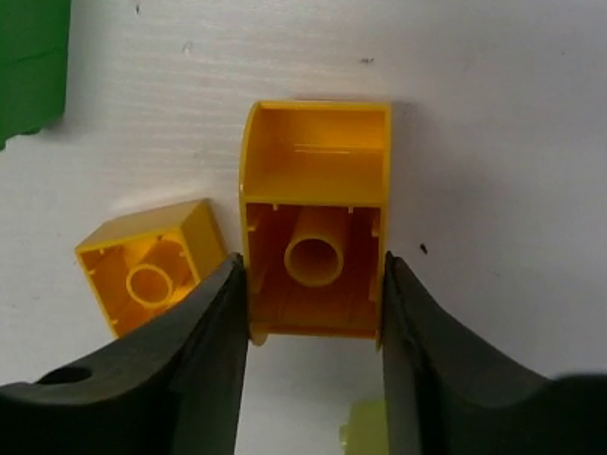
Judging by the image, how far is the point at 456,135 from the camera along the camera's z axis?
0.512 feet

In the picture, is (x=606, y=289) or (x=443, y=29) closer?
(x=443, y=29)

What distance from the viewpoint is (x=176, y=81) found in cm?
16.2

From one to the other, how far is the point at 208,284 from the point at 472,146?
0.266 feet

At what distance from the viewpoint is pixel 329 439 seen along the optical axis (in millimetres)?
206

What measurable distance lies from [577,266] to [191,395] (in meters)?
0.125

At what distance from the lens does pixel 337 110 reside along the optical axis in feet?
0.459

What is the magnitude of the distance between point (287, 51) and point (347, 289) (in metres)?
0.064

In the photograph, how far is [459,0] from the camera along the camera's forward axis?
0.466ft

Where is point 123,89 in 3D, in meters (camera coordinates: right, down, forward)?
(-0.050, -0.038, 0.165)

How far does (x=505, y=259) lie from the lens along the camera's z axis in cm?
16.8

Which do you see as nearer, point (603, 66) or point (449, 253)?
point (603, 66)

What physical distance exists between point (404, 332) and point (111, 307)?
10.2cm

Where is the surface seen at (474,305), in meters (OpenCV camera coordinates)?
(0.052, 0.024, 0.176)

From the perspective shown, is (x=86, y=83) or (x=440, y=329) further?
(x=86, y=83)

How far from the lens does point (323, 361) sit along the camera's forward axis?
0.633 feet

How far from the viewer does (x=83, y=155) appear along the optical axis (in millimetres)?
175
